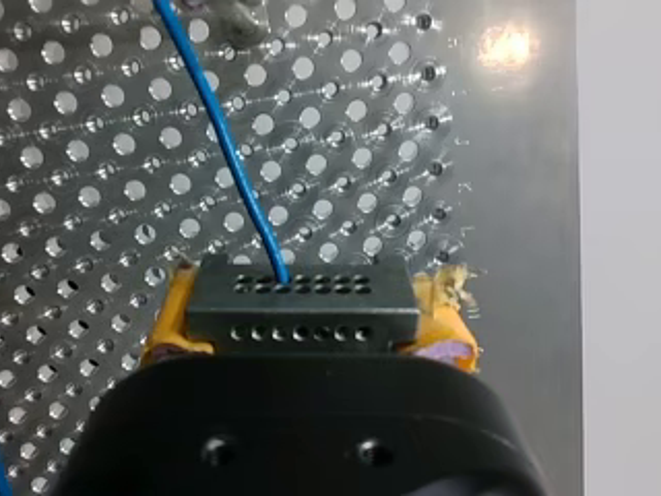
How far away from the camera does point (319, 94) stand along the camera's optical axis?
263 mm

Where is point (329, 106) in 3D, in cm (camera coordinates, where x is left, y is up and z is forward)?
(0.1, 6.0, 26.5)

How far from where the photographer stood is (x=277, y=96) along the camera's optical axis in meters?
0.264

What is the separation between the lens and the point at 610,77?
0.273m

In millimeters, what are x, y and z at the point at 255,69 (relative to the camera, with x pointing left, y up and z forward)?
(31, 74, 257)

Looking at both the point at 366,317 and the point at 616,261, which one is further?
the point at 616,261

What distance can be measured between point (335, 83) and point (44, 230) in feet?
0.473

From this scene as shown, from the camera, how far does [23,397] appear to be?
0.963ft

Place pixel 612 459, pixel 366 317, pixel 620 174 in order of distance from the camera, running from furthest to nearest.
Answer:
pixel 612 459 → pixel 620 174 → pixel 366 317

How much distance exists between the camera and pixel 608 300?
0.303 m

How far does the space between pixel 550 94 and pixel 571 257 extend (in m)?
0.075

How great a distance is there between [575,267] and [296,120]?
0.145 meters

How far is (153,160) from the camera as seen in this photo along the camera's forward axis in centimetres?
26.7

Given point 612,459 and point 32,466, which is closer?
point 32,466

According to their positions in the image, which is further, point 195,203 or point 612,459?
point 612,459

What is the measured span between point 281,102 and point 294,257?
0.069m

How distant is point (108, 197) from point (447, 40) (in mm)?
160

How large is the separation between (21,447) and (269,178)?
0.184m

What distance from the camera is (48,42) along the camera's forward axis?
0.822ft

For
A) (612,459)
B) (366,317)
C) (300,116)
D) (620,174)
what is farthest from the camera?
(612,459)

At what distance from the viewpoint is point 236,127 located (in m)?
0.265

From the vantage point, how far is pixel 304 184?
0.896 ft

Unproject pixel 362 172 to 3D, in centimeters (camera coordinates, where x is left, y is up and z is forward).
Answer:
(-1.4, 3.3, 27.3)
